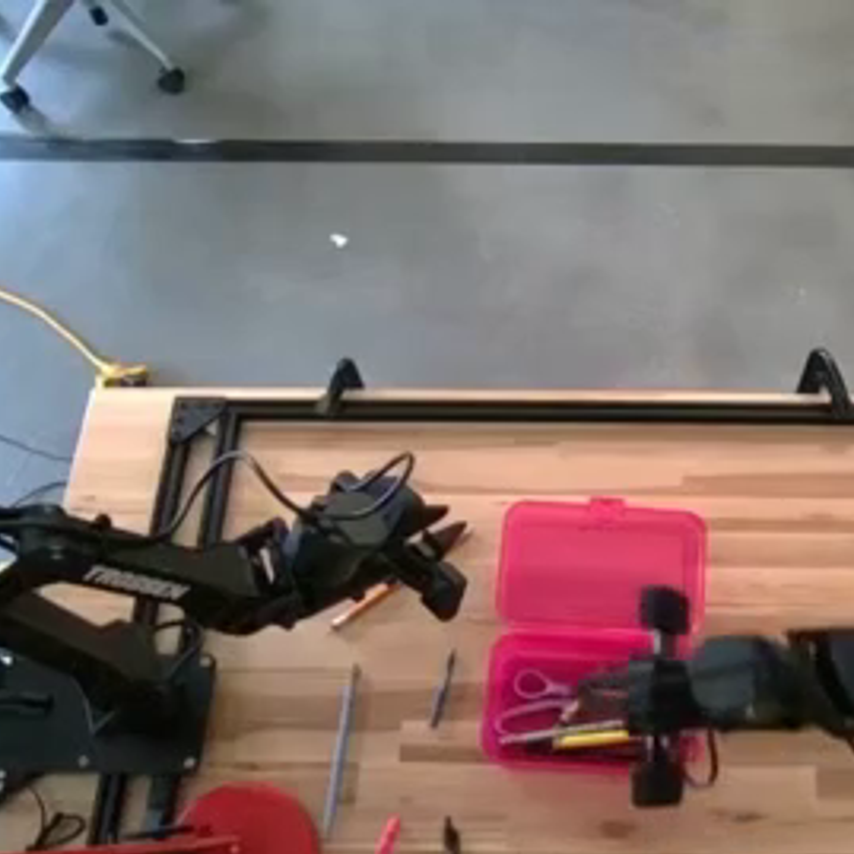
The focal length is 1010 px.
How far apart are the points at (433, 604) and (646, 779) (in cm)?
27.3
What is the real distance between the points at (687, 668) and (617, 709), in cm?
8.6
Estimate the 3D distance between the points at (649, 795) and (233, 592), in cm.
38.7
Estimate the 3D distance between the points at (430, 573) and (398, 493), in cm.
8.2
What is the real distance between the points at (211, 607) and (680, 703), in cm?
40.0
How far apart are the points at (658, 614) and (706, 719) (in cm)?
9.8
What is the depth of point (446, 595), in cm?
95.2
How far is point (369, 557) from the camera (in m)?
0.942
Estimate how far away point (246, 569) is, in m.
0.874
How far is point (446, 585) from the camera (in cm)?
95.3
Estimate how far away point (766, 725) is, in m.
0.819
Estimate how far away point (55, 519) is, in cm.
72.7
